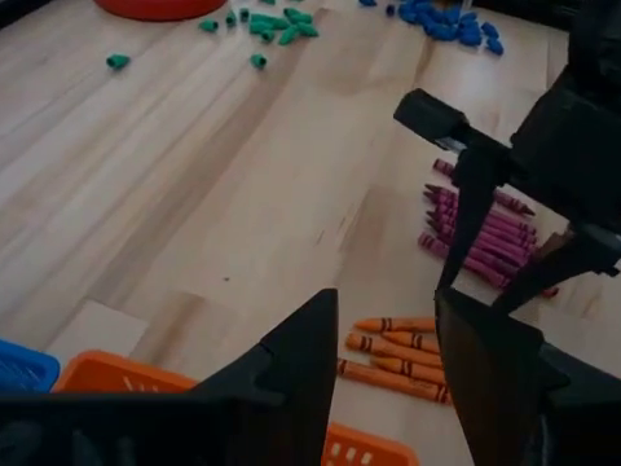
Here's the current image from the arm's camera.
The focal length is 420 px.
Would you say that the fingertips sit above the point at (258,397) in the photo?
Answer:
Yes
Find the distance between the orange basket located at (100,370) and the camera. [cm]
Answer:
18.1 cm
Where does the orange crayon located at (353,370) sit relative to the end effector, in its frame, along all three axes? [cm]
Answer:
Left 1.1 cm / down 10.2 cm / forward 10.7 cm
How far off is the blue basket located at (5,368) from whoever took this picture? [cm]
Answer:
18.8 cm
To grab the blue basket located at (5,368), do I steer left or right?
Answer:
Left
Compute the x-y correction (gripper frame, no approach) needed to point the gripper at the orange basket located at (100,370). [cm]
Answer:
Left 12.1 cm / down 6.2 cm
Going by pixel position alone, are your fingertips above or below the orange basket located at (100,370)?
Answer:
Above
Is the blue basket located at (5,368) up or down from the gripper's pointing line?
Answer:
Down
